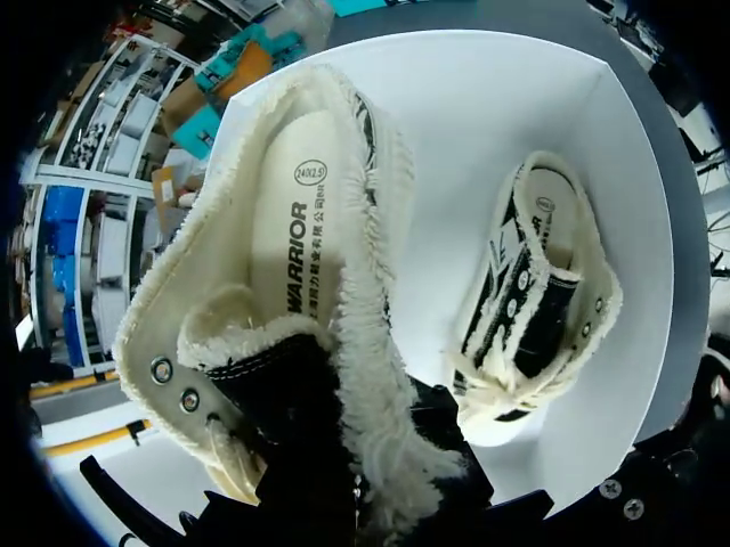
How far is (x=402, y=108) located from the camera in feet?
0.575

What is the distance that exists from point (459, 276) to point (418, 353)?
0.084 metres

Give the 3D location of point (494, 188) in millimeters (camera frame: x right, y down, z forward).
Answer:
(119, -89, 199)

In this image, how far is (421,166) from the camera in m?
0.222

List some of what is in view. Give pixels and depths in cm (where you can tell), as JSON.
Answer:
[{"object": "white shoebox", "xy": [480, 115], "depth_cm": 16.6}, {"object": "held shoe", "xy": [302, 251]}]

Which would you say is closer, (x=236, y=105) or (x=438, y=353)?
(x=236, y=105)

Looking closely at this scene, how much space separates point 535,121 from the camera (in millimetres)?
148

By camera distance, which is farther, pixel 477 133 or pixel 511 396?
pixel 477 133

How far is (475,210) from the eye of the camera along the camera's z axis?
0.207 m

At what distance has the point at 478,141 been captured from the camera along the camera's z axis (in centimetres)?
20.1

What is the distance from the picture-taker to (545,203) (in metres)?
0.158

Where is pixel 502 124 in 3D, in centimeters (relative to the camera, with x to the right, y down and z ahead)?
(12.5, -14.9, 17.0)

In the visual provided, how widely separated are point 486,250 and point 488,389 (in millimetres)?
118

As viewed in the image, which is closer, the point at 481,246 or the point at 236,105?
the point at 236,105

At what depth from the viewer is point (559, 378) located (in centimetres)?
11.3

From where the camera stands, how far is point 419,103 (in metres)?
0.164

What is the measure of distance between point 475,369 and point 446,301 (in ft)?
0.255
